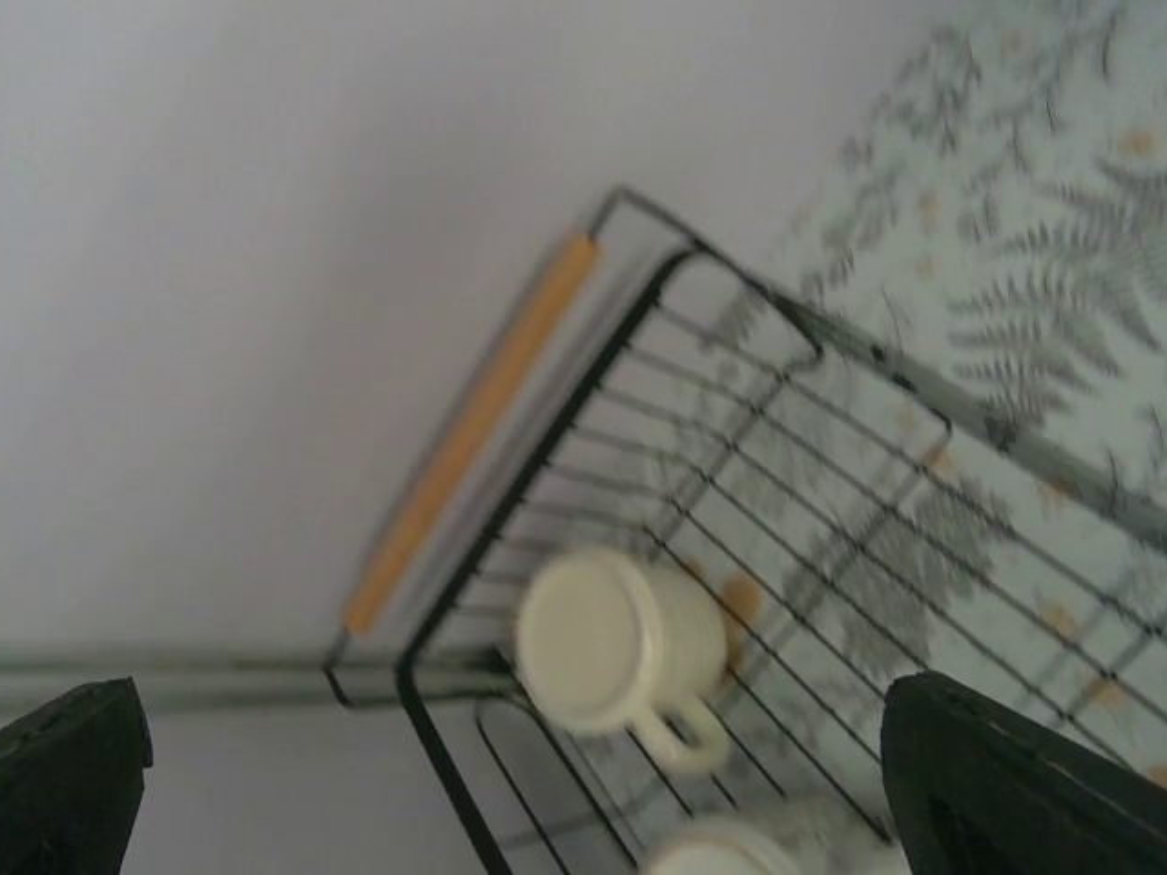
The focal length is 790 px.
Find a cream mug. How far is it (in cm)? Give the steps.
Pixel: (619, 642)
Edges: (514, 629), (720, 678)
Apparent size = √((720 − 514)² + (678 − 629)²) = 212 px
Real size ≈ 12.2 cm
Distance = focal length × real size ÷ apparent size = 790 × 12.2 ÷ 212 = 45.5 cm
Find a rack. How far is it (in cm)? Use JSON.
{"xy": [438, 755], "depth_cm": 44.2}
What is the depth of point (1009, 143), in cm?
43.2
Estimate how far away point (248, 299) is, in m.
0.362
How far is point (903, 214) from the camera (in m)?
0.467
